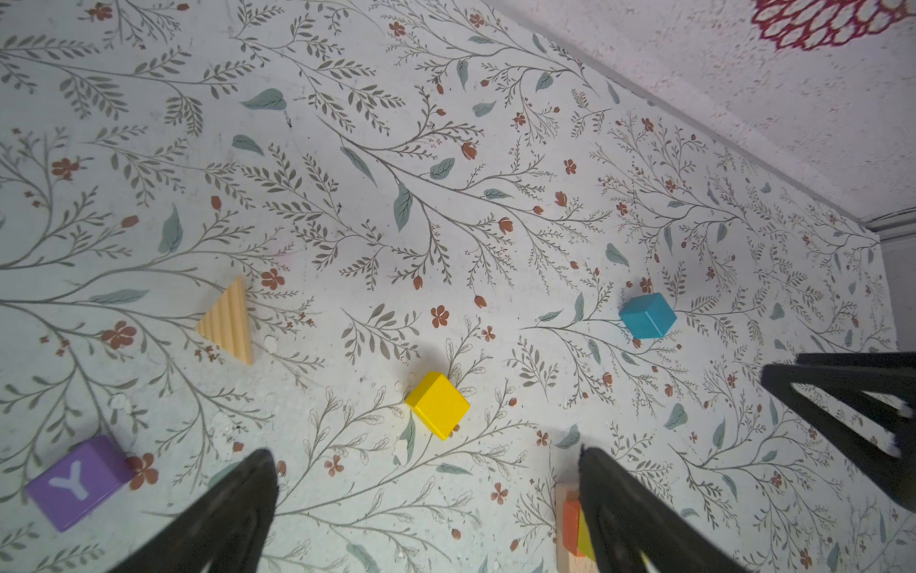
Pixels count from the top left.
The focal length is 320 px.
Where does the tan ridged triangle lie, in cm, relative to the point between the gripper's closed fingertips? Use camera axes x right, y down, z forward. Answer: -13.1, -2.5, 10.9
